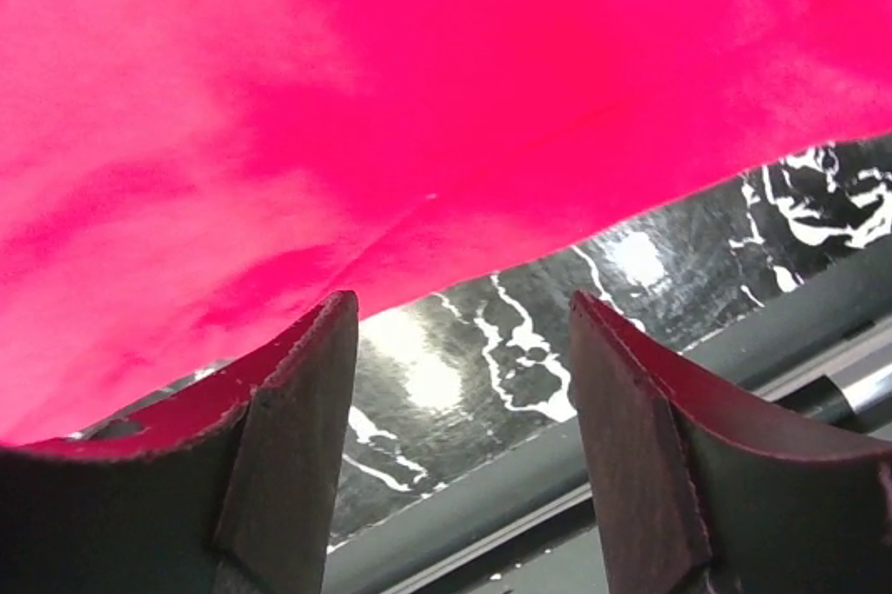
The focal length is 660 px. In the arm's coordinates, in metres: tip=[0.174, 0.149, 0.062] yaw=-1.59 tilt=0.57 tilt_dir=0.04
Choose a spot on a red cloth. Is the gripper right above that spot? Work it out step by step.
Red cloth: pixel (259, 64)
Going straight down, the gripper lands at: (466, 260)
Error right in the picture: about -0.057 m
Error up in the picture: about 0.053 m
Picture right, in the arm's axes = (cos(yaw), sin(yaw)) = (cos(-1.59), sin(-1.59)) = (-0.019, -1.000)
Picture up, in the arm's axes = (-sin(yaw), cos(yaw)) = (1.000, -0.019)
Move = error right * picture right + error up * picture up = -0.057 * (-0.019, -1.000) + 0.053 * (1.000, -0.019) = (0.054, 0.056) m
Goal = tip + move = (0.174, 0.149) + (0.054, 0.056) = (0.228, 0.205) m
Distance to move = sqrt(0.054^2 + 0.056^2) = 0.078 m
Lined up (within 0.02 m)? 0.078 >= 0.02, so no
